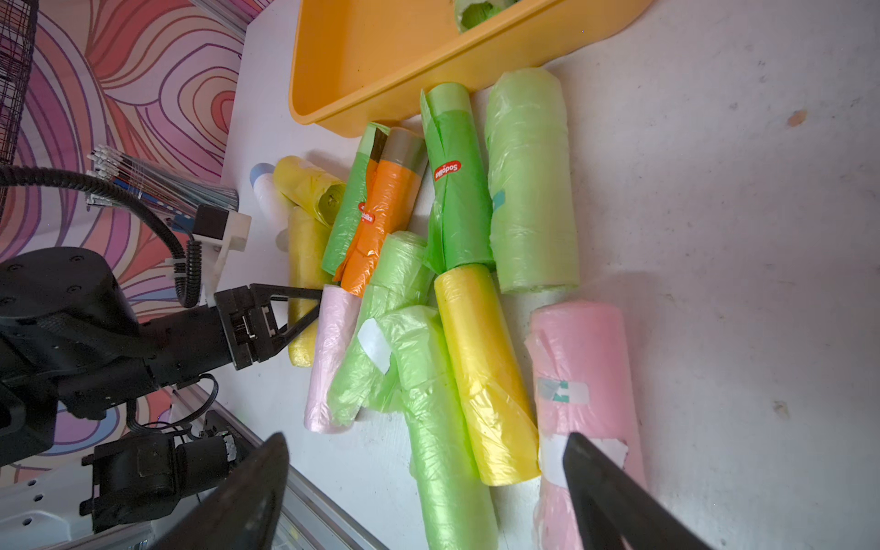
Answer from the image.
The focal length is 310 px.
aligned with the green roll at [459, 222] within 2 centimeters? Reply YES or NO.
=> NO
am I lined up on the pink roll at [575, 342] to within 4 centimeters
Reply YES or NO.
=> NO
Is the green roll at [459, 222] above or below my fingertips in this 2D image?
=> above
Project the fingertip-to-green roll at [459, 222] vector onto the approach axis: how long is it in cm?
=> 15.8 centimeters
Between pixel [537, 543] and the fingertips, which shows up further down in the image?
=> pixel [537, 543]
